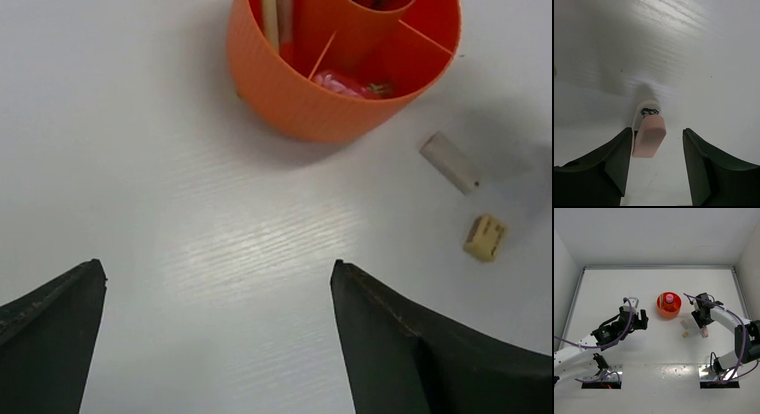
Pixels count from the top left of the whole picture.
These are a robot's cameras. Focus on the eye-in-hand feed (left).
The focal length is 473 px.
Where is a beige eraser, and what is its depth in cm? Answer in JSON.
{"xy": [449, 162], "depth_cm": 38.3}
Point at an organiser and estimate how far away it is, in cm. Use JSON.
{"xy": [293, 93], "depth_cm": 29.3}
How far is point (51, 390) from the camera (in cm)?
10.8
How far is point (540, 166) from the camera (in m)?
0.410
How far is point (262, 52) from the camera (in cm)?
28.8
